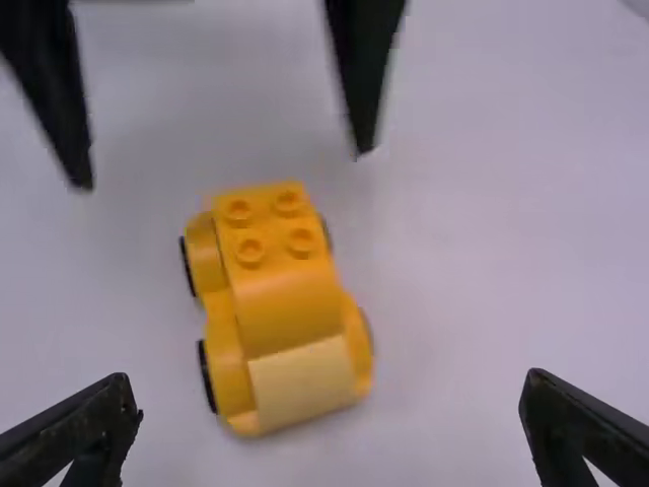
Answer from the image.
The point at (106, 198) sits 7.9 in from the camera.
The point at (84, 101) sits 4.7 in from the camera.
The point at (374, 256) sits 7.6 in from the camera.
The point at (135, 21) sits 12.0 in from the camera.
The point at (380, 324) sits 6.8 in from the camera.
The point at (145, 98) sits 9.9 in from the camera.
